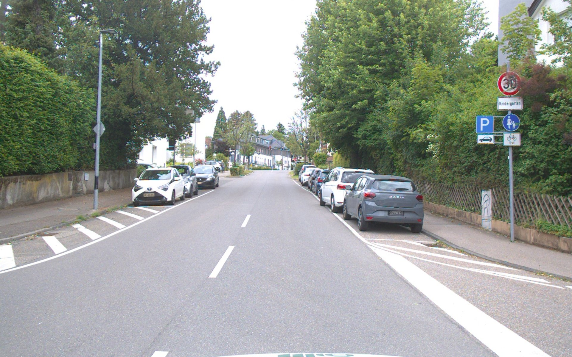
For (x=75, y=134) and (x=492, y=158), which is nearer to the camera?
(x=492, y=158)

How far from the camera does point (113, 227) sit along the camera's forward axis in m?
13.1

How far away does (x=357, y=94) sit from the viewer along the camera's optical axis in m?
27.3

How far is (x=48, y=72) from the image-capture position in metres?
17.2

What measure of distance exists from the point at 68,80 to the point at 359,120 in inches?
688

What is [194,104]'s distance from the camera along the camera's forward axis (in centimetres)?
2495

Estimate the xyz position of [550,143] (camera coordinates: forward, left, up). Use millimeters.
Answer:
(11756, -6354, 745)

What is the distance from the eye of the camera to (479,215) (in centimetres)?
1440

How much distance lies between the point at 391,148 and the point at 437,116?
9030 mm

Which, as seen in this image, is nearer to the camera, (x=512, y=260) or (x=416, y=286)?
(x=416, y=286)

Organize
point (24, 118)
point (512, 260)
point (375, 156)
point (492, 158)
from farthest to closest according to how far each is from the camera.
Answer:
point (375, 156) → point (24, 118) → point (492, 158) → point (512, 260)

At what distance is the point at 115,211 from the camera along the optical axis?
56.3 feet

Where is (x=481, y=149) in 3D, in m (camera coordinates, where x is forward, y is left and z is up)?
(14.38, -5.72, 0.74)

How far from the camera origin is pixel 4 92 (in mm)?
13955

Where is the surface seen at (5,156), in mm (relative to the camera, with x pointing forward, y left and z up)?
(14722, 8716, 575)

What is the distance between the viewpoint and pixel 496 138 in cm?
1203

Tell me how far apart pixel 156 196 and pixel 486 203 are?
12048 mm

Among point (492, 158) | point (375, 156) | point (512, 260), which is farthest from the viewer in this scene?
point (375, 156)

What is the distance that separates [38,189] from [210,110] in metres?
12.8

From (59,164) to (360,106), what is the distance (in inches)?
626

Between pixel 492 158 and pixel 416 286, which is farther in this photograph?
pixel 492 158

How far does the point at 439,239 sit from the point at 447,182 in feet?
17.8

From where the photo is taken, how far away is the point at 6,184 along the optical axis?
15.5 m
